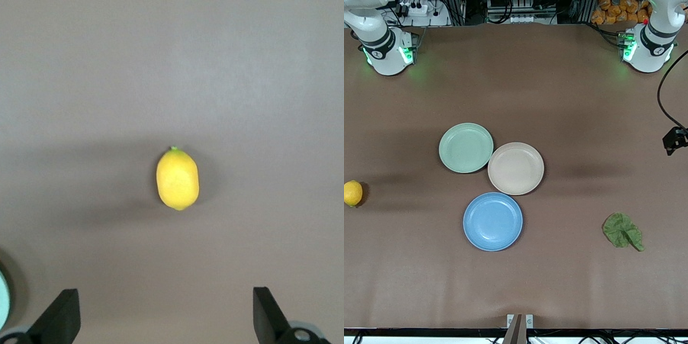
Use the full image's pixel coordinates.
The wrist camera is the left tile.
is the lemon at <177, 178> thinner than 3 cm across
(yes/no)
no

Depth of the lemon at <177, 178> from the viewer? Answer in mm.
about 406 mm

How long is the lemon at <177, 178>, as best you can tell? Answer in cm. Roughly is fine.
about 9 cm

